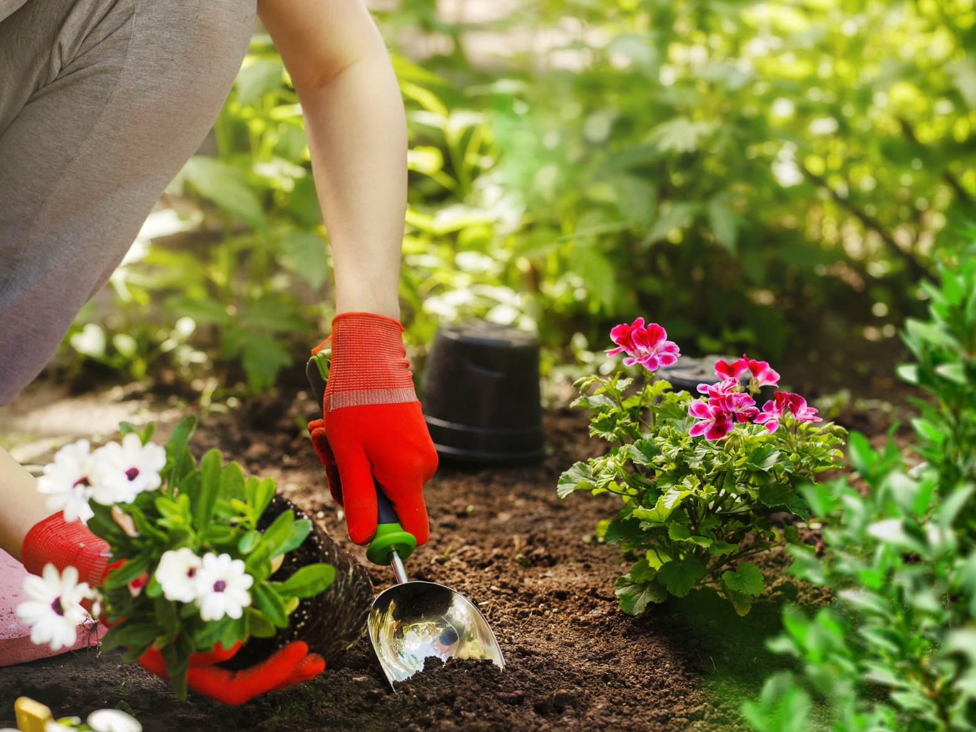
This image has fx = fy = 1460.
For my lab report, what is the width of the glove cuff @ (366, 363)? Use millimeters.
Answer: 65 millimeters.
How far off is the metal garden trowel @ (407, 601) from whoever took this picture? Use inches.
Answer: 41.0 inches.
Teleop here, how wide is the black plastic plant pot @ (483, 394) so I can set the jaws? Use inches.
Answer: 4.5 inches.
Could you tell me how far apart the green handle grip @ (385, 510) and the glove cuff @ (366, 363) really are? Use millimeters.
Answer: 105 millimeters.
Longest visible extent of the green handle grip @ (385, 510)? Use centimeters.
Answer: 15.1 centimeters.
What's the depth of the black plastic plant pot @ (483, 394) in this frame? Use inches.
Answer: 53.9 inches.
